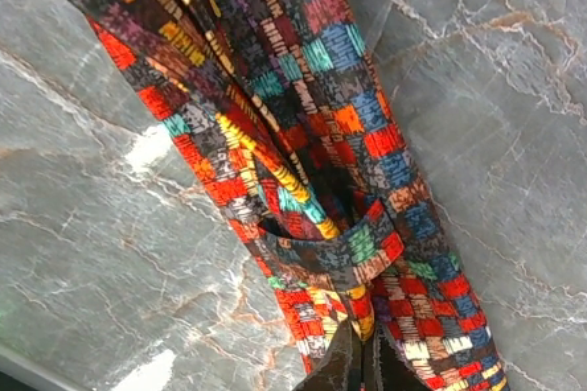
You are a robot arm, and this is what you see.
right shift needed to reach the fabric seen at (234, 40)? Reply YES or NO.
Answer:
NO
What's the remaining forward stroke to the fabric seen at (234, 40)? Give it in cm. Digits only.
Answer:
3.7
